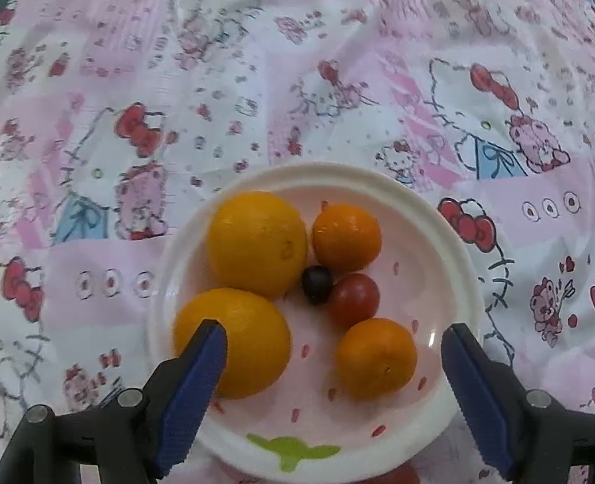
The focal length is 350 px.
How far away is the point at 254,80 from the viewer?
272mm

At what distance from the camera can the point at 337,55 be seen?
0.28 meters

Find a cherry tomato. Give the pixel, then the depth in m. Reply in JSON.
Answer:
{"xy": [355, 299], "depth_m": 0.198}

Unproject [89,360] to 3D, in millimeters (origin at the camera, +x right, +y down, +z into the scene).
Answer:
(-139, 78, 195)

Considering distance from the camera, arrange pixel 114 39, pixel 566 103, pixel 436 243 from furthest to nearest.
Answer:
pixel 114 39, pixel 566 103, pixel 436 243

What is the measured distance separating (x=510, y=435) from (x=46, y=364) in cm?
26.1

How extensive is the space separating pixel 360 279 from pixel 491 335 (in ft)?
0.30

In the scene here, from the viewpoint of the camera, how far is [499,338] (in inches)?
7.58

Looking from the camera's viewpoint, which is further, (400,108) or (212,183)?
(400,108)

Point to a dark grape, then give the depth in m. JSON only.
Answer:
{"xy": [317, 284], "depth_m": 0.208}

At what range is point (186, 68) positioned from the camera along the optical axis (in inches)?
11.69

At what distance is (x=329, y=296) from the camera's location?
206mm

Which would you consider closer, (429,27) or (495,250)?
(495,250)

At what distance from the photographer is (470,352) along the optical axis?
0.09 meters

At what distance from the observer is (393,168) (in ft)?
0.81

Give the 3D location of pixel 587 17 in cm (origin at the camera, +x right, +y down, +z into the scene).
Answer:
(46.3, -37.2, 34.1)

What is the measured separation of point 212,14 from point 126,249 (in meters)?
0.26

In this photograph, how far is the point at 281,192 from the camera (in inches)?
9.22

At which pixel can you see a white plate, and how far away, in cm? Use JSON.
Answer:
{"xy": [431, 254], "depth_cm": 21.4}

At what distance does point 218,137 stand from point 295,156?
61 mm
